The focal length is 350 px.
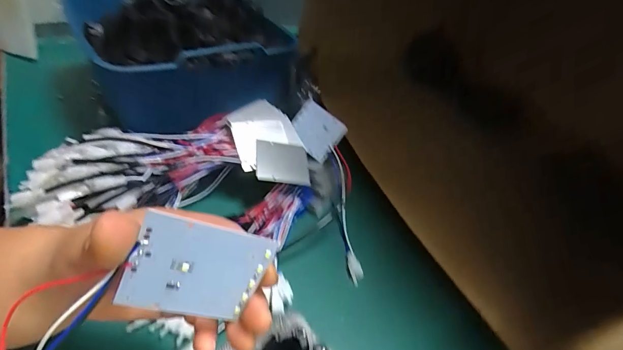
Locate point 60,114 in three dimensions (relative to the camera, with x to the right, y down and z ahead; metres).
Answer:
(-0.417, -0.100, 0.584)

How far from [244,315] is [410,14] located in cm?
59.3

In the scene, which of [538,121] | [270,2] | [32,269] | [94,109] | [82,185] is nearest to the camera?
[32,269]

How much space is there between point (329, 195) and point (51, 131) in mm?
473

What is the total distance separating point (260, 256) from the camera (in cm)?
19.5

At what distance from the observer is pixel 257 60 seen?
0.513 m

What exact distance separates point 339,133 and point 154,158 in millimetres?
242

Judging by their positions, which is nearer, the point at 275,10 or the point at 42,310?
the point at 42,310

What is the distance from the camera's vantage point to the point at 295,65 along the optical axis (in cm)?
52.0

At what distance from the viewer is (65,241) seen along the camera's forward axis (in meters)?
0.233

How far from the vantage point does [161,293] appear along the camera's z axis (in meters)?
0.190

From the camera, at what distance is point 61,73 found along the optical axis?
2.119 ft

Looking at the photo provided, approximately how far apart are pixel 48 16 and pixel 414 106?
2.331ft

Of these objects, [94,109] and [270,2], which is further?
[94,109]

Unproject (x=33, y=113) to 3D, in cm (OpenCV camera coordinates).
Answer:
(-47.1, -10.4, 59.7)

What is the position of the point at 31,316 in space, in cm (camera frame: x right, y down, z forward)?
(-18.6, 9.4, 23.4)

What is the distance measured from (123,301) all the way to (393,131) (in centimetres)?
59.0

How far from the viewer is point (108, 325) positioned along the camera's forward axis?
1.043ft

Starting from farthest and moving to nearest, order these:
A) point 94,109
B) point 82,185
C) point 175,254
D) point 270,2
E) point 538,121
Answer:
1. point 538,121
2. point 94,109
3. point 270,2
4. point 82,185
5. point 175,254

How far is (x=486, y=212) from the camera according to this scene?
0.737 metres

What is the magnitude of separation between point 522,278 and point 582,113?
0.368 meters

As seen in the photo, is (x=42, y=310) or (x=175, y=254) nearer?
(x=175, y=254)

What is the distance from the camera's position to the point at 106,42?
565mm
